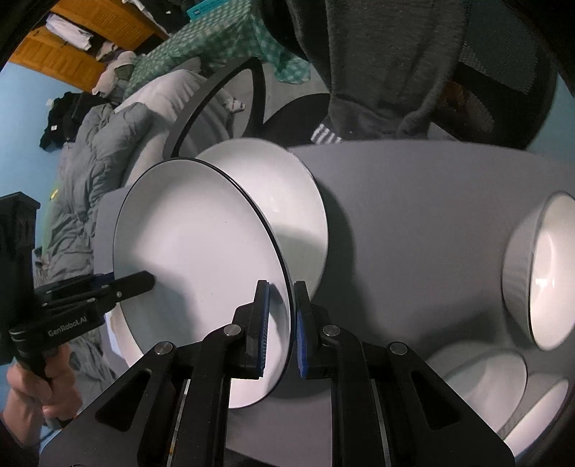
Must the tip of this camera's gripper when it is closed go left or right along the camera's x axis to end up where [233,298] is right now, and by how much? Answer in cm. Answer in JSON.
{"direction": "left", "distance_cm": 3.0}

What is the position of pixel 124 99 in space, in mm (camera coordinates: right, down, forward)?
(-1136, -986, 1105)

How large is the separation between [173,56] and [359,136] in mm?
1288

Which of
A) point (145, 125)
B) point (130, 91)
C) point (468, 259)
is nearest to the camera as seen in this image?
point (468, 259)

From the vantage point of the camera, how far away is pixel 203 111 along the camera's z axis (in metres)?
0.872

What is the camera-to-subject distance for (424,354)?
0.422 ft

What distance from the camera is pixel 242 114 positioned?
3.448 ft

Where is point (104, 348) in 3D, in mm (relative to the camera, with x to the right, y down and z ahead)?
(-376, 247, 316)

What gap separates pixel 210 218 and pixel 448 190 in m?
0.177

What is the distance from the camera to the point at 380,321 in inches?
5.79

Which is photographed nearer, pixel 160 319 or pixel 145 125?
pixel 160 319

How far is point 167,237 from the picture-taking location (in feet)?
0.513

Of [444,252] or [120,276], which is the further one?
[120,276]

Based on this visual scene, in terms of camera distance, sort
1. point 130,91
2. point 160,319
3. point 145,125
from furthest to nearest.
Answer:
1. point 130,91
2. point 145,125
3. point 160,319

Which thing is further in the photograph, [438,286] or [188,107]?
[188,107]

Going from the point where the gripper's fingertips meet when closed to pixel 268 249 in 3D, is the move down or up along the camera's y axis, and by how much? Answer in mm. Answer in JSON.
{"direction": "up", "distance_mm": 28}

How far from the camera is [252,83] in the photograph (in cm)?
105.1

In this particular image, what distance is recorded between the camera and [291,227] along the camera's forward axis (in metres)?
0.155

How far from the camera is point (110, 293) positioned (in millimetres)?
123

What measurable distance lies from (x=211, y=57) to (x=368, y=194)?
1.371 metres

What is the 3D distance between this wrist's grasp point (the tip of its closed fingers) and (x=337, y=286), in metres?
0.055

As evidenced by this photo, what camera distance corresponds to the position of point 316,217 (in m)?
0.136

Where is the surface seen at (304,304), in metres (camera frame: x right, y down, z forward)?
(0.011, 0.031, 0.093)

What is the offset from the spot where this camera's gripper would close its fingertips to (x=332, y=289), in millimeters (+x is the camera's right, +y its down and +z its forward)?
(40, 7, 35)

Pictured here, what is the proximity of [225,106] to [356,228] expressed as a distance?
113.7cm

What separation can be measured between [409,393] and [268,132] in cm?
48.0

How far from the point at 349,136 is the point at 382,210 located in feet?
0.864
